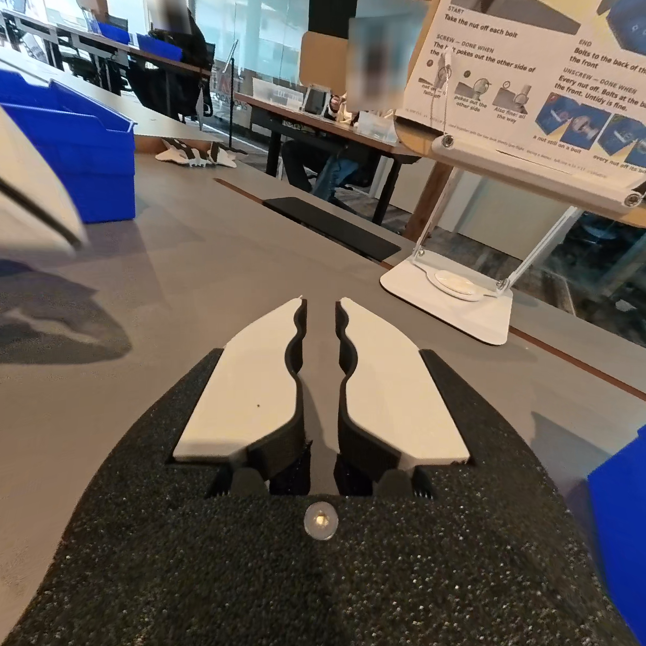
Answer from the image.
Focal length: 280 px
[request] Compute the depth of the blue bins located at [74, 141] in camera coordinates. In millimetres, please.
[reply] The camera is 255 millimetres from the blue bins located at [74, 141].
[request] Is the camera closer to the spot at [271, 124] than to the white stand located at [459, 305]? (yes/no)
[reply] No
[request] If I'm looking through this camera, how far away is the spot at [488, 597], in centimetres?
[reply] About 4.0 centimetres.
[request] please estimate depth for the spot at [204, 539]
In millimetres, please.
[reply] 46 millimetres from the camera.
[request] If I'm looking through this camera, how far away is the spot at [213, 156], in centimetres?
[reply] 60.9 centimetres from the camera.
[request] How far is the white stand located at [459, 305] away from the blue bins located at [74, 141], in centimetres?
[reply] It's about 44.8 centimetres.
